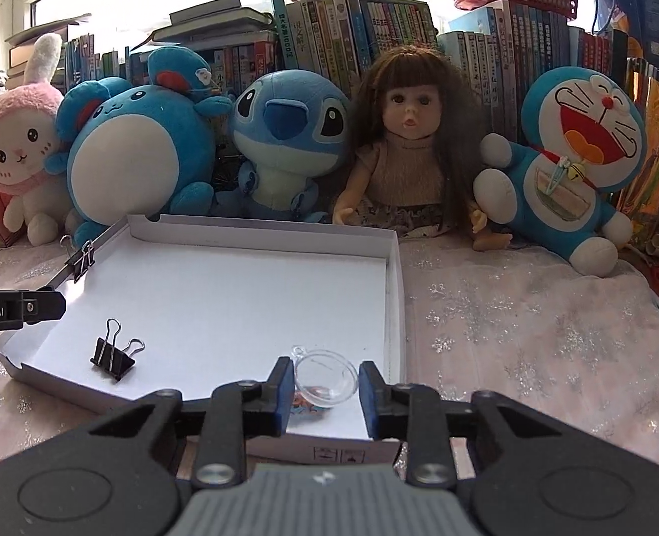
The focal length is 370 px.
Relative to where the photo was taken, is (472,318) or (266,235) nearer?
(472,318)

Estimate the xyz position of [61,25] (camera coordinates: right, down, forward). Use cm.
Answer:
(-44.5, -41.0, 39.7)

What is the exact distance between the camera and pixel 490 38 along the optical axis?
0.391 m

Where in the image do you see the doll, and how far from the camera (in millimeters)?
(410, 160), 391 millimeters

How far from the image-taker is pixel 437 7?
1.532ft

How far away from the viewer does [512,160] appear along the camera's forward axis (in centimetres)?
38.6

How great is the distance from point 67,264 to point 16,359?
0.115 meters

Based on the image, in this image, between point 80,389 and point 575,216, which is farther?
point 575,216

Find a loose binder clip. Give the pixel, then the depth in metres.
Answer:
(115, 354), 0.229 metres

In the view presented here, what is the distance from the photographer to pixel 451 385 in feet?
0.753

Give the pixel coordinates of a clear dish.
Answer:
(328,377)

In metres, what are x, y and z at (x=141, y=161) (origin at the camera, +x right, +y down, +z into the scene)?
(-0.204, -0.117, 0.356)

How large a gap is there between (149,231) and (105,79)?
243 millimetres

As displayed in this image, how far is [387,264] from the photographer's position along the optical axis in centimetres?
35.6

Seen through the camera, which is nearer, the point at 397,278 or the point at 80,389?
the point at 80,389

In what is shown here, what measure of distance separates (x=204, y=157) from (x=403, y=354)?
1.041ft

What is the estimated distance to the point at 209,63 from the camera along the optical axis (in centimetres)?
45.9

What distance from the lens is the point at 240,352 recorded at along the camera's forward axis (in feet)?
0.844

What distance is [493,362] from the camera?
0.243 meters

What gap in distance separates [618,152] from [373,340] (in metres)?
0.354
